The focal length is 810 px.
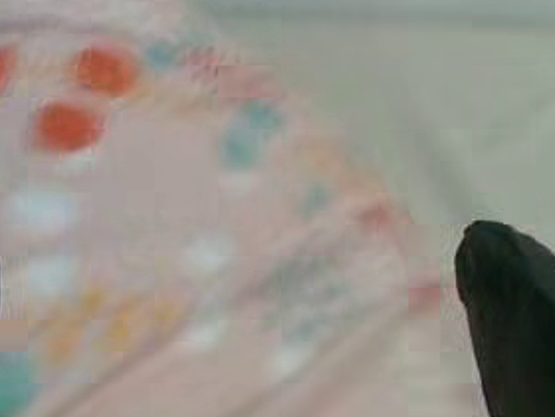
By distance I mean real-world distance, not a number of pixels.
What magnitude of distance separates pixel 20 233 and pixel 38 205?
15 millimetres

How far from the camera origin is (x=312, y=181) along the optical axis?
36.2 cm

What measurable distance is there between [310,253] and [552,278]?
0.224 m

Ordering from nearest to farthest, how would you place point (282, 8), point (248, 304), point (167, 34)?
point (248, 304) < point (167, 34) < point (282, 8)

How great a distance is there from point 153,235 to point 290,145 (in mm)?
119

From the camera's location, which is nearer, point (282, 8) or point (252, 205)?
point (252, 205)

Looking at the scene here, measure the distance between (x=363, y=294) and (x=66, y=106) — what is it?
13.4 cm

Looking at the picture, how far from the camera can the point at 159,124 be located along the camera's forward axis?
33.0 centimetres

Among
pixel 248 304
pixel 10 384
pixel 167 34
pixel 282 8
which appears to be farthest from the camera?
pixel 282 8

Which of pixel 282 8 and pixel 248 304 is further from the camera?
pixel 282 8

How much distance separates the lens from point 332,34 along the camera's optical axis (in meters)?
0.852

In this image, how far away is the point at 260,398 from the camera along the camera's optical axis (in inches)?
9.57

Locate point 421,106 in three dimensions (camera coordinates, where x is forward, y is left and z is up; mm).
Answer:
(747, -126, 92)

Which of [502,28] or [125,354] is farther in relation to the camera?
[502,28]

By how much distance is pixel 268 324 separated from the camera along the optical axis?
10.67 inches

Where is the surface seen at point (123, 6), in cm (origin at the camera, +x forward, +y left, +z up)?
(37.8, 7.3, 9.6)

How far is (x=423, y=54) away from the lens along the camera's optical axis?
2.747 feet

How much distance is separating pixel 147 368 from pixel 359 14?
0.730 metres

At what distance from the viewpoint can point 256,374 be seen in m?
0.251

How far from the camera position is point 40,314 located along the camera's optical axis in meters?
0.227

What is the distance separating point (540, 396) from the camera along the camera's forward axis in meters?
0.088

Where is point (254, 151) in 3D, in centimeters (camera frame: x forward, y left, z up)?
(35.9, 1.1, 2.5)

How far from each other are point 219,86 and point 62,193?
0.130 m
